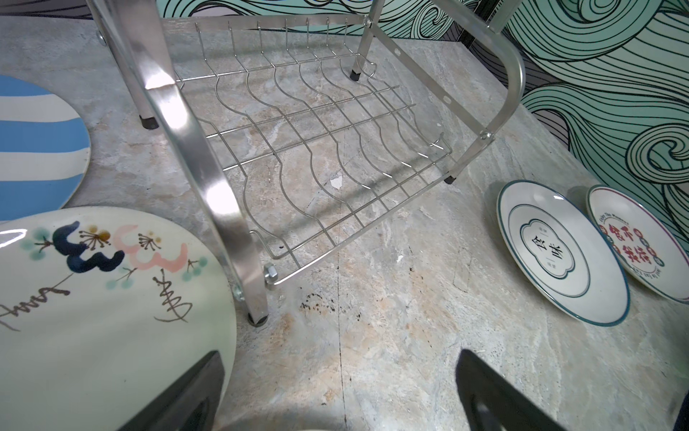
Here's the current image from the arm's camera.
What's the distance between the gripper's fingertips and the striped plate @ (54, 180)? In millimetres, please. 275 mm
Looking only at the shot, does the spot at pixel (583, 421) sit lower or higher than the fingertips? lower
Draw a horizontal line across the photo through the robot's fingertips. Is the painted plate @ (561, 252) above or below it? above
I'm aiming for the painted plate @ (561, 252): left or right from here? right
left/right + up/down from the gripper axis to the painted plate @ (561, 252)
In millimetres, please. 331 mm to the right, 110 mm down
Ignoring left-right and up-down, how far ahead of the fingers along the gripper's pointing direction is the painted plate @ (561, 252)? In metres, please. 0.234 m
